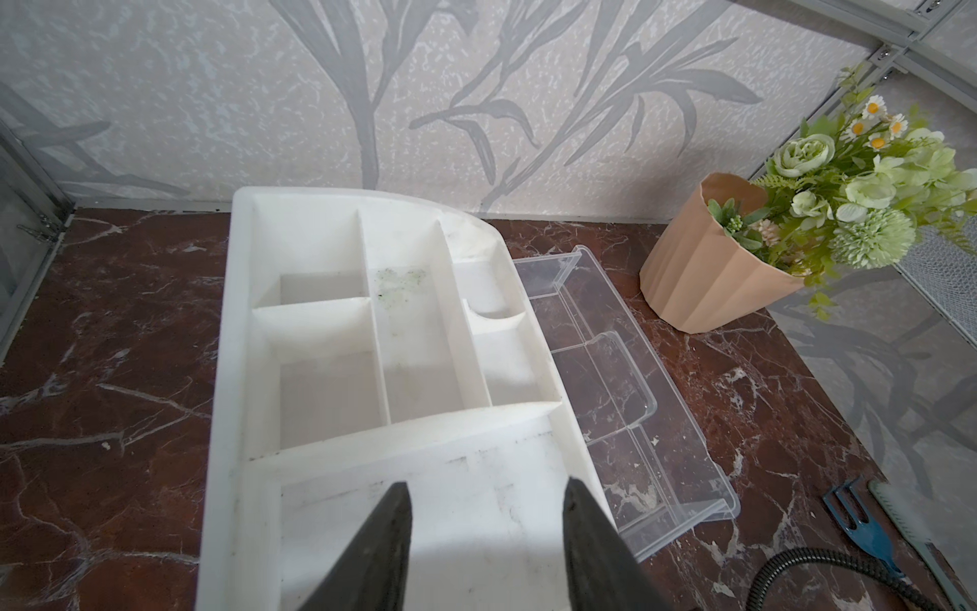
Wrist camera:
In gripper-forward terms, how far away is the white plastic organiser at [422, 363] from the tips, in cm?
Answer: 11.9 cm
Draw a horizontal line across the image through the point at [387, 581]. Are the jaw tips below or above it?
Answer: above
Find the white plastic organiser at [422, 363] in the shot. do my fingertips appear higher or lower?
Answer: lower
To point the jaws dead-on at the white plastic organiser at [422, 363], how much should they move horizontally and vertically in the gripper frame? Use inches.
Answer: left by 1.6 in and down by 1.7 in
